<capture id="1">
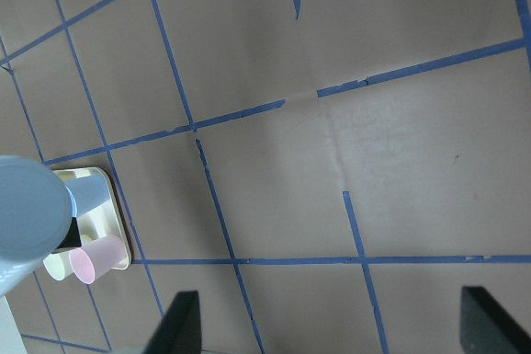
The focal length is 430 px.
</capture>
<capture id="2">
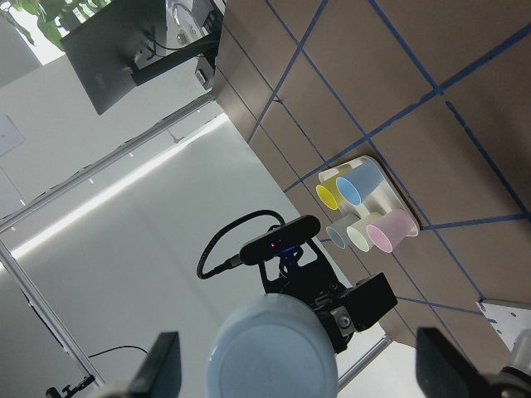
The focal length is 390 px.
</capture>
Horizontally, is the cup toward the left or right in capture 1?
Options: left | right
left
